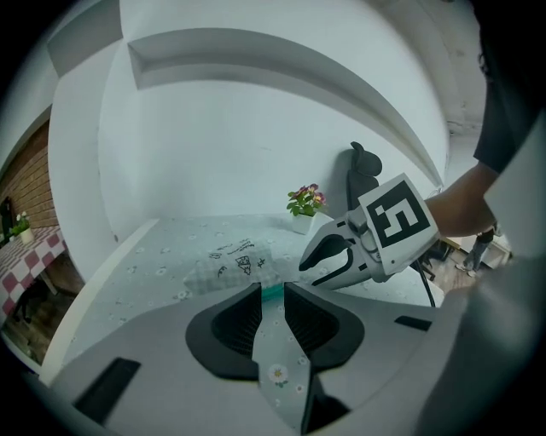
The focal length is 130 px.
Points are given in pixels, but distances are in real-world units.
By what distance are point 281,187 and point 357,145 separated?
0.480 m

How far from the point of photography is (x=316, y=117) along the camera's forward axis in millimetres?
534

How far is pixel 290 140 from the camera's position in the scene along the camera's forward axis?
21.37 inches

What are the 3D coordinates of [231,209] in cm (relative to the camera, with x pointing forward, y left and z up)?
(56.6, 18.7, 4.1)

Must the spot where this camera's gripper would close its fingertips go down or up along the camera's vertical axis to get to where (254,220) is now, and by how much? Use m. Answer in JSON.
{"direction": "up", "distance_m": 0.042}

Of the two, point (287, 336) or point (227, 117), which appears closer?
point (287, 336)

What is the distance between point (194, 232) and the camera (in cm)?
36.9

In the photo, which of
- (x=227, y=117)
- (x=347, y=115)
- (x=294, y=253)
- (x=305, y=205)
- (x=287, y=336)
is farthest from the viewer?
(x=347, y=115)

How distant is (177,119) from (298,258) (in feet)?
2.151

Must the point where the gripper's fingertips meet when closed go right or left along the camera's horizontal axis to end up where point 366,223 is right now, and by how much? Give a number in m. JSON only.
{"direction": "right", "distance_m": 0.113}

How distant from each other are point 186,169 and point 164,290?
454 mm

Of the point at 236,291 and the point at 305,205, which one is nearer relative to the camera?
the point at 236,291

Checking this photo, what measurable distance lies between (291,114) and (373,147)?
68.2 centimetres

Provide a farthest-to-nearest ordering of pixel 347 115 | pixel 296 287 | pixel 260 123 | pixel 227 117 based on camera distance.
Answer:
pixel 347 115 → pixel 260 123 → pixel 227 117 → pixel 296 287

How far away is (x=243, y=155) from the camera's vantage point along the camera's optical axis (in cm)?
50.4

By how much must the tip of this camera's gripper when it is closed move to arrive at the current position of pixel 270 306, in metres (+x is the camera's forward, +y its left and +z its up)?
(0.068, 0.011, -0.086)

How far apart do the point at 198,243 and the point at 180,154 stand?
0.377 metres

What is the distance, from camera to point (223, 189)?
0.525m

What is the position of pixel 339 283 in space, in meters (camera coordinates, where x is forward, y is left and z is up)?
(0.157, -0.094, -0.092)

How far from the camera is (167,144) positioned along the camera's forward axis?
0.382 metres

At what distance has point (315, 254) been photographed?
206mm

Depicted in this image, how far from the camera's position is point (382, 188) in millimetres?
132

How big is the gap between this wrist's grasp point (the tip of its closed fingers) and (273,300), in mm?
114

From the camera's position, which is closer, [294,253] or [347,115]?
[294,253]

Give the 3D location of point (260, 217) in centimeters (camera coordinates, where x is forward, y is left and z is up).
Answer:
(53.2, 5.1, 0.2)

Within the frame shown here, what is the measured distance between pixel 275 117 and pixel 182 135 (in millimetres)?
392

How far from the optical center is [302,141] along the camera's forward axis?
56.1 cm
